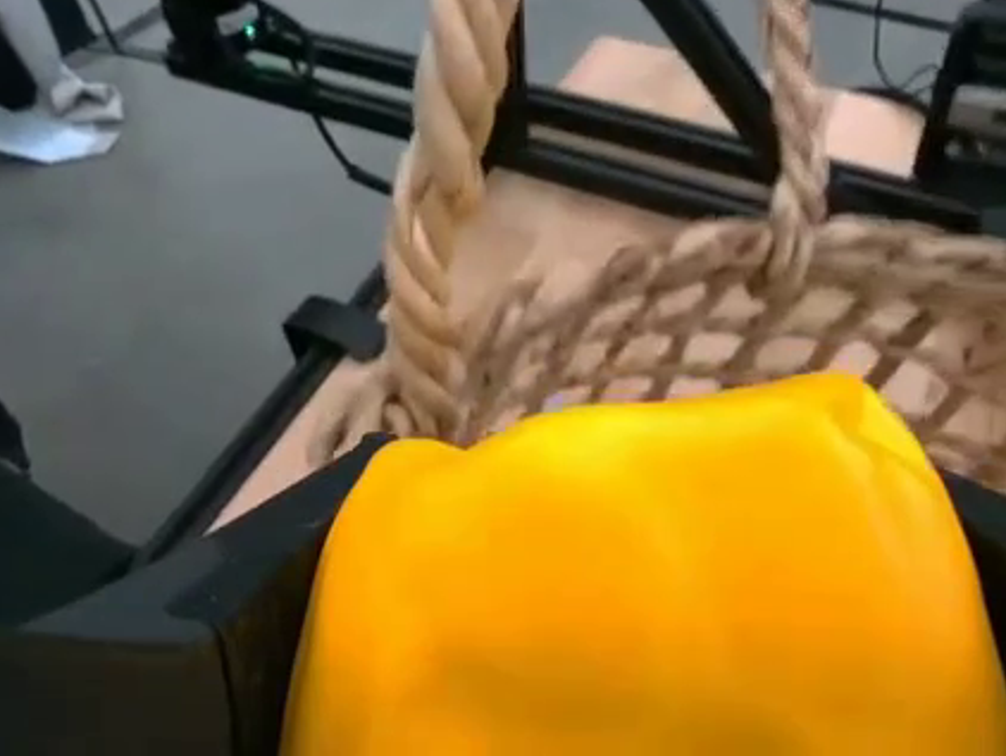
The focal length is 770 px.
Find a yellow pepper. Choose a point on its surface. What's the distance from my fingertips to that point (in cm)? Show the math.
Where the fingertips would meet: at (632, 466), depth ≈ 10.9 cm
Yellow pepper: at (654, 578), depth ≈ 6.8 cm
Forward = object depth - fingertip depth = 6.8 - 10.9 = -4.1 cm
Right of the fingertips ≈ -0.2 cm
Down from the fingertips ≈ 0.3 cm
Distance = √(forward² + right² + down²) = √((-4.1)² + (-0.2)² + 0.3²) = 4.1 cm
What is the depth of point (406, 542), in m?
0.072
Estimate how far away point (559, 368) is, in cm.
22.6
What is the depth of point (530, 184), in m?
0.502
